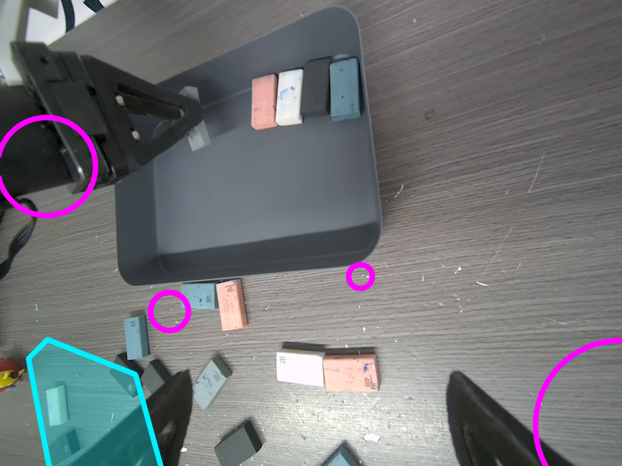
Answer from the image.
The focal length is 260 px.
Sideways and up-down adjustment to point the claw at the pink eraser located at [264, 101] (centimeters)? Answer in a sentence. The offset is 6.2 cm left and 8.2 cm up.
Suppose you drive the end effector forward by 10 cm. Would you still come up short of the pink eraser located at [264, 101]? yes
